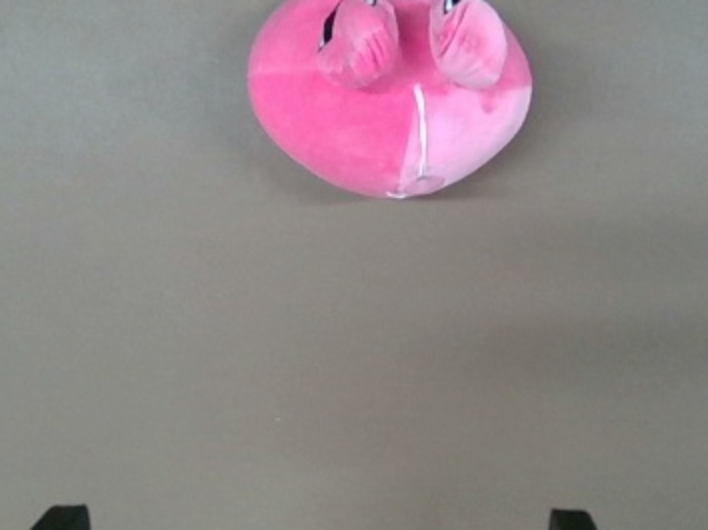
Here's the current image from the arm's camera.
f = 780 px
I'd like the distance from the camera to the surface at (359, 375).

Approx. 641 mm.

How long would a straight line from the surface at (123, 281) to the surface at (309, 457) be?

Approx. 212 mm.

What distance separates the surface at (123, 281) from the camera?

Approx. 633 mm.

What's the depth to the surface at (215, 149)?

Approx. 614 mm.

